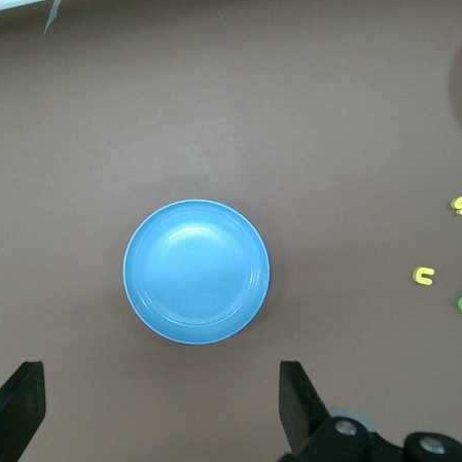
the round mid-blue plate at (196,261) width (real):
197 mm
